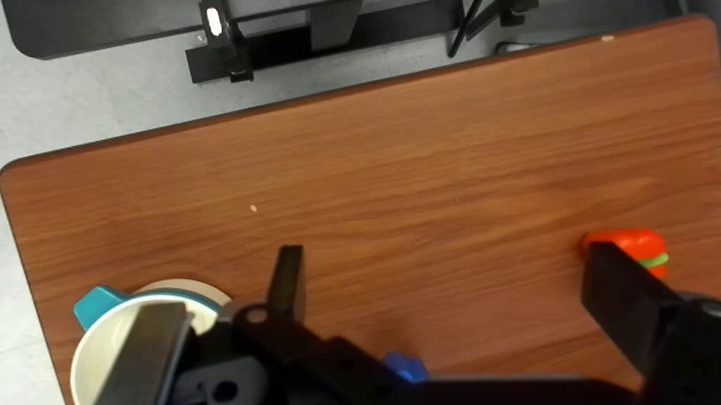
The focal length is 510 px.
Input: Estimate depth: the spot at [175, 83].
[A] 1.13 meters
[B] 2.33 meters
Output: [A]
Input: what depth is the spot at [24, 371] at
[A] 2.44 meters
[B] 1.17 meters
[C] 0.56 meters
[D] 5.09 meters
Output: [B]
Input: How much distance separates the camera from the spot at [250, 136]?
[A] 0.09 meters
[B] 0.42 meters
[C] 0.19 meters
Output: [B]
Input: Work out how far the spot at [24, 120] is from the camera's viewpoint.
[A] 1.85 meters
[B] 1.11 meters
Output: [B]
